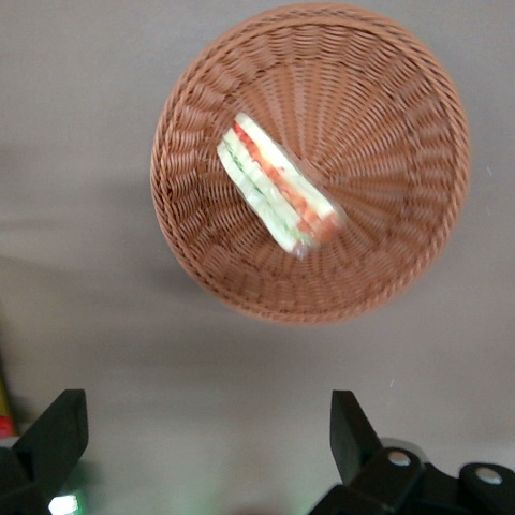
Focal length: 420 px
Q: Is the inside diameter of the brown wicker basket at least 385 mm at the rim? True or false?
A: false
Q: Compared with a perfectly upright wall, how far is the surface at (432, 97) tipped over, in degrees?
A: ~27 degrees
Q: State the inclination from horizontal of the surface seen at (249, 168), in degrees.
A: ~53 degrees
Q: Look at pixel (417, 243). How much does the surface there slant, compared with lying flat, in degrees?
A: ~53 degrees
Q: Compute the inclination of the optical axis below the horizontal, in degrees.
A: ~70 degrees
